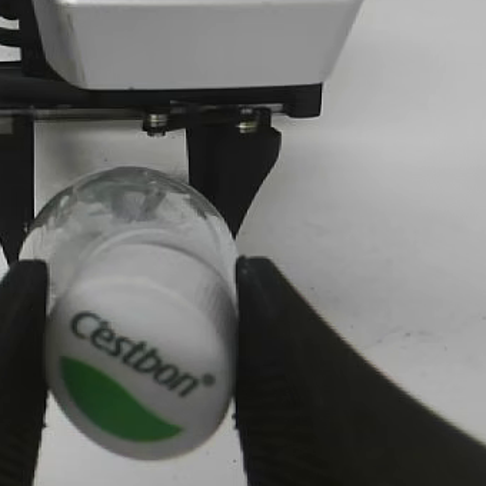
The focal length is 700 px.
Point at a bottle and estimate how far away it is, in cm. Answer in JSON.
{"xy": [139, 252], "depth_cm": 10.9}
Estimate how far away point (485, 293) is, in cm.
29.9
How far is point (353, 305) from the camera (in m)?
0.297
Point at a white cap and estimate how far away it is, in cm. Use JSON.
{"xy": [142, 328], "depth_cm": 10.0}
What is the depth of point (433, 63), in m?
0.300
